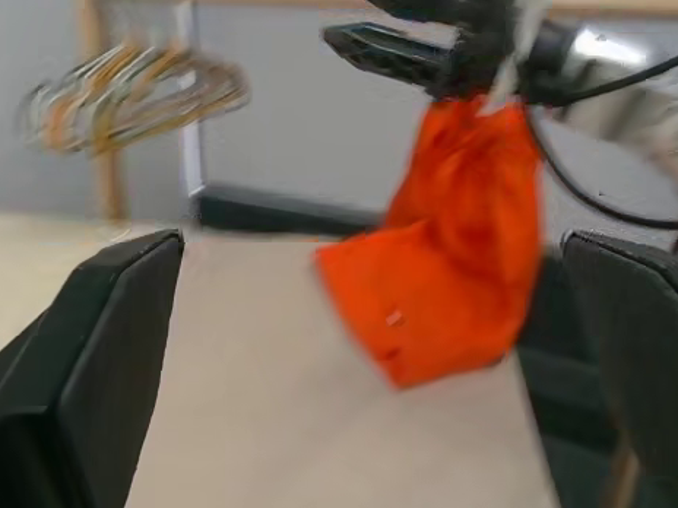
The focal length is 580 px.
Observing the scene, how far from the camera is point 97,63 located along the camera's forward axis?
2.526 ft

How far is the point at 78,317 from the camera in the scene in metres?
0.070

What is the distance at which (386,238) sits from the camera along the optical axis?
71.7 centimetres

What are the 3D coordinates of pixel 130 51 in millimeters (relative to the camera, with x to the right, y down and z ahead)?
(-294, -286, 783)

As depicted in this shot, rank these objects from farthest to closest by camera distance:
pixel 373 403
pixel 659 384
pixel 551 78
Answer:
pixel 373 403 → pixel 551 78 → pixel 659 384

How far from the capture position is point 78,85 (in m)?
0.748

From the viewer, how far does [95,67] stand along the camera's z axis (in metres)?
0.764

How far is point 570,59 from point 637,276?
29.5cm

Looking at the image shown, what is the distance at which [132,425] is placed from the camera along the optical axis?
0.078 m

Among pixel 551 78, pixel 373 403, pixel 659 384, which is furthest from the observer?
pixel 373 403

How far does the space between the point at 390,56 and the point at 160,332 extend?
12.09 inches

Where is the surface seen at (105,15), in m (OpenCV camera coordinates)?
(-0.329, -0.338, 0.778)

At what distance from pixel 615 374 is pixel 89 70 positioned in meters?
0.819

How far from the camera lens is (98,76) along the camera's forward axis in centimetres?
75.5

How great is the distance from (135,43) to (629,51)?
671 millimetres

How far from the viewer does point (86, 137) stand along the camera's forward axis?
0.705 metres

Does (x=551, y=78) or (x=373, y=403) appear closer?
(x=551, y=78)

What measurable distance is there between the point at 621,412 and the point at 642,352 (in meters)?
0.012

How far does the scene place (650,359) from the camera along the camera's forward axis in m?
0.082

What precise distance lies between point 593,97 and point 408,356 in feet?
0.980

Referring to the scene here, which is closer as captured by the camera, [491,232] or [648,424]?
[648,424]

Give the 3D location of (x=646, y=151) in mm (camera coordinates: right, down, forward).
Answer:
(192, -65, 358)
